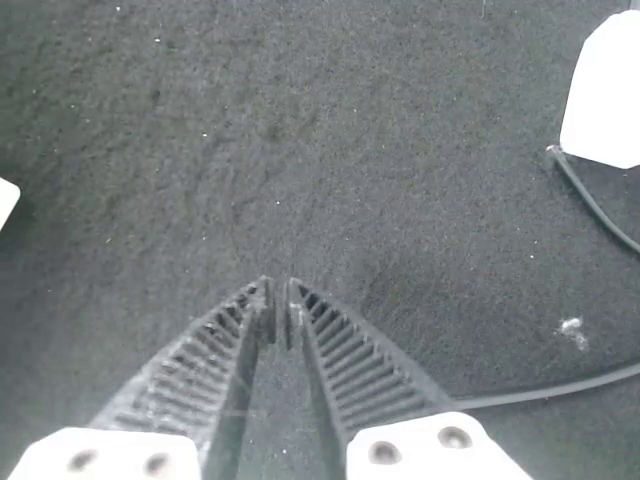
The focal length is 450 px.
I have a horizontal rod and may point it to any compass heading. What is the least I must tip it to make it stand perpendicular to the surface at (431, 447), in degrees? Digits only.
39

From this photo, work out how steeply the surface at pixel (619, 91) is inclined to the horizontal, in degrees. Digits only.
42

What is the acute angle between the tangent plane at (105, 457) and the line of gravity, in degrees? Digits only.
42

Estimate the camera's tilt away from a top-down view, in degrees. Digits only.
9

